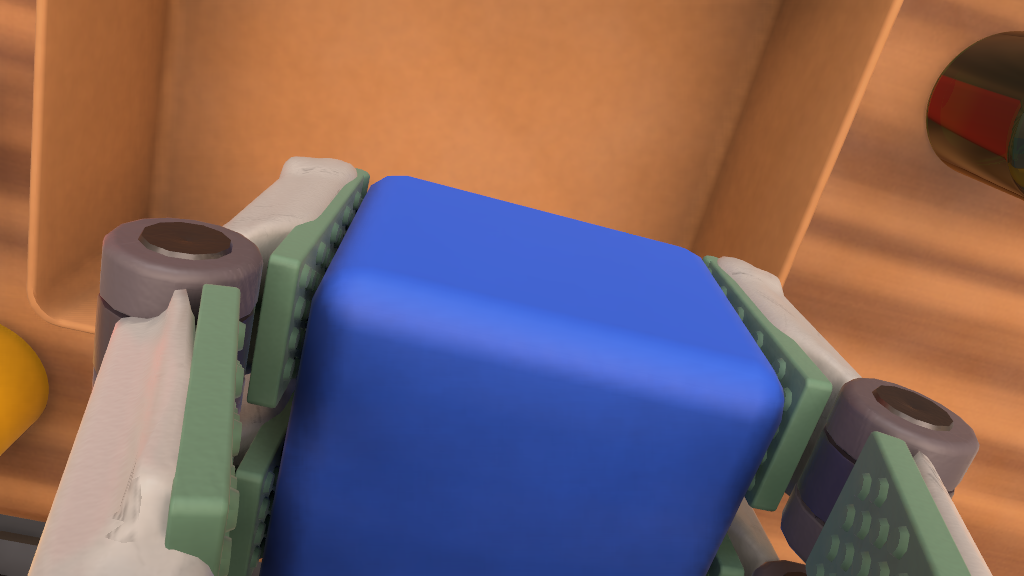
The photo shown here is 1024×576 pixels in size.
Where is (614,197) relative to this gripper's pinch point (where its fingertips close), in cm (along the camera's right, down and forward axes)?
(4.2, -5.2, 18.5)

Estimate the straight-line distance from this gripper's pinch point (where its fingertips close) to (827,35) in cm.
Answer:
17.6

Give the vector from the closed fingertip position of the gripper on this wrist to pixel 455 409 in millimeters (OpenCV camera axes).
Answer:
(-6, -1, -36)

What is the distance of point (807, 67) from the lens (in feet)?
0.818

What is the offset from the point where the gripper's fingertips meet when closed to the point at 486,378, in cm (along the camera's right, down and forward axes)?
(-0.2, -0.5, -3.8)

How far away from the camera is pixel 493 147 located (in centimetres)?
30.5

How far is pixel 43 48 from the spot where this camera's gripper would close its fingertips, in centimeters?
16.6

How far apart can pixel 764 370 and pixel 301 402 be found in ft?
0.186

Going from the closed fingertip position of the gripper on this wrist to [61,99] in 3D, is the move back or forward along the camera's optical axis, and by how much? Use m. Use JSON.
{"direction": "forward", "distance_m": 0.092}

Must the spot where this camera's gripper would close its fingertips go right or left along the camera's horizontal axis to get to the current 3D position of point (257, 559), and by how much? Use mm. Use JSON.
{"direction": "left", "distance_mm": 34}

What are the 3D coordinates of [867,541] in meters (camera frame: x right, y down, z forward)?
(0.036, 0.026, 0.079)

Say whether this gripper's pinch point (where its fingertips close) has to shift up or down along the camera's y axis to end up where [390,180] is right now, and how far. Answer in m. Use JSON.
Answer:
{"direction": "up", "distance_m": 0.033}

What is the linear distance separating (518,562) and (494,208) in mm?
53

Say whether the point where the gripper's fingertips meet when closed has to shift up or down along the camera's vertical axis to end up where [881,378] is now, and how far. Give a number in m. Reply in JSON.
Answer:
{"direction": "down", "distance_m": 0.025}

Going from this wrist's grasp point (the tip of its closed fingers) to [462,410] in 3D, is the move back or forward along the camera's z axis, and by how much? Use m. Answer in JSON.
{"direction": "back", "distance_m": 0.036}

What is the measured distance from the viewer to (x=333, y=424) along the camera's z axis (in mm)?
92

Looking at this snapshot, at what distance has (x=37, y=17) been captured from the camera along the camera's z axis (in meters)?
0.203

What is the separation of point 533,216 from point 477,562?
5.3 centimetres

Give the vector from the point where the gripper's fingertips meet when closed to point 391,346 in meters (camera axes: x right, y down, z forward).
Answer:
(-0.013, -0.009, -0.040)

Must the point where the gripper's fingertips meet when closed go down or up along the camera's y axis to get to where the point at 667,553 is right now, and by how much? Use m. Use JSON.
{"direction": "down", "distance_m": 0.019}
